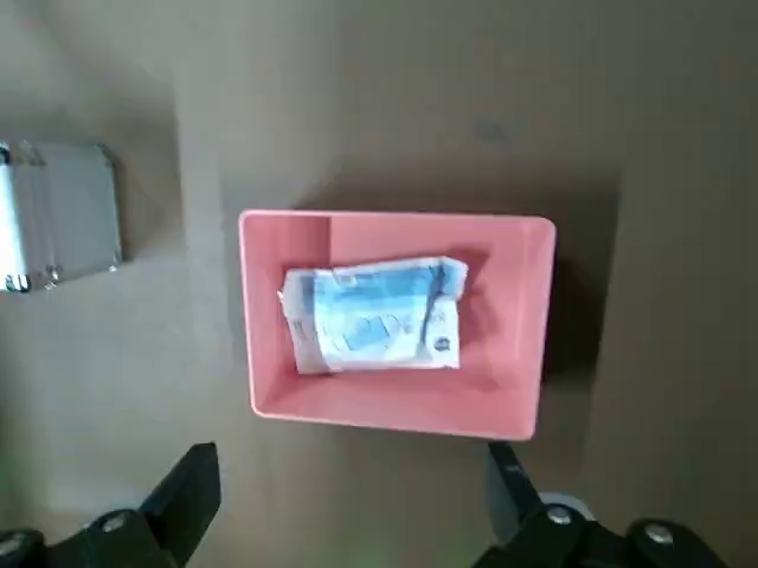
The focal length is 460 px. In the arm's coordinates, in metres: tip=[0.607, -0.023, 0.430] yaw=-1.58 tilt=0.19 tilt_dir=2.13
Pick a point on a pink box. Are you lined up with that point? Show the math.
Pink box: at (390, 410)
Spot straight below the gripper: (429, 259)
Offset right in the picture ≈ -0.041 m
Offset up in the picture ≈ -0.176 m
Picture right, in the arm's axes = (cos(yaw), sin(yaw)) = (cos(-1.58), sin(-1.58)) = (-0.009, -1.000)
Picture up, in the arm's axes = (-sin(yaw), cos(yaw)) = (1.000, -0.009)
Move = offset right × picture right + offset up × picture up = -0.041 × (-0.009, -1.000) + (-0.176) × (1.000, -0.009) = (-0.176, 0.043) m
New position = tip + move = (0.607, -0.023) + (-0.176, 0.043) = (0.431, 0.020) m
Length of the move = √((-0.176)² + 0.043²) = 0.181 m
Lined up (within 0.02 m)? 0.181 ≥ 0.02, so no
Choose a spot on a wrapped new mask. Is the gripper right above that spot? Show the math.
Wrapped new mask: at (378, 317)
Spot straight below the gripper: (429, 259)
Offset right in the picture ≈ -0.061 m
Offset up in the picture ≈ -0.075 m
Picture right, in the arm's axes = (cos(yaw), sin(yaw)) = (cos(-1.58), sin(-1.58)) = (-0.009, -1.000)
Picture up, in the arm's axes = (-sin(yaw), cos(yaw)) = (1.000, -0.009)
Move = offset right × picture right + offset up × picture up = -0.061 × (-0.009, -1.000) + (-0.075) × (1.000, -0.009) = (-0.074, 0.062) m
New position = tip + move = (0.607, -0.023) + (-0.074, 0.062) = (0.533, 0.039) m
Length of the move = √((-0.074)² + 0.062²) = 0.097 m
Lined up (within 0.02 m)? 0.097 ≥ 0.02, so no
